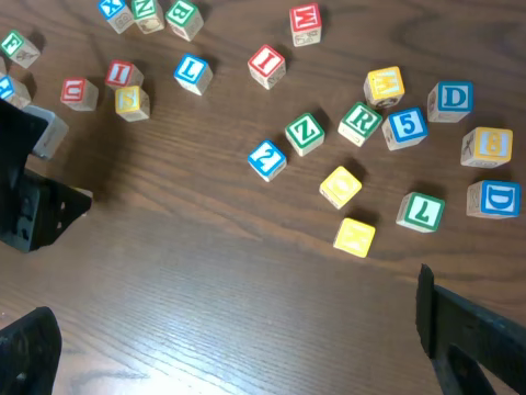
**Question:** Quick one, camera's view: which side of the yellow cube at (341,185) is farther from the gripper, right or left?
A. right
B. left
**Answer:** A. right

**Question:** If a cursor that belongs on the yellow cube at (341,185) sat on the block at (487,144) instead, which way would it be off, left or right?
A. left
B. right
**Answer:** B. right

